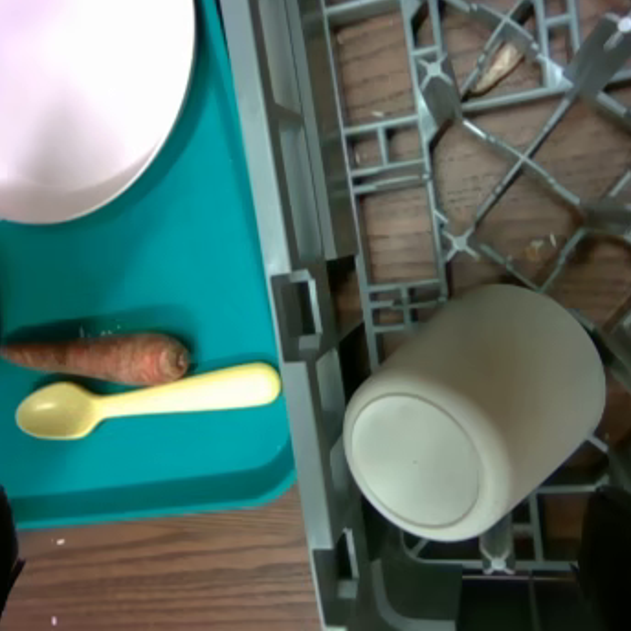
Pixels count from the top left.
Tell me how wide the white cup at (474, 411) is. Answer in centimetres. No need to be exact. 6 centimetres
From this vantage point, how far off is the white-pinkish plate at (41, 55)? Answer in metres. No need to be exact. 0.32 metres
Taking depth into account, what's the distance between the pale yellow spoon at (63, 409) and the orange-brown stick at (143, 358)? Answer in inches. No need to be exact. 3 inches
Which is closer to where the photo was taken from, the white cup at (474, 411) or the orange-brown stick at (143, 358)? The white cup
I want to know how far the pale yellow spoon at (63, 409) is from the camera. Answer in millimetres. 334 millimetres
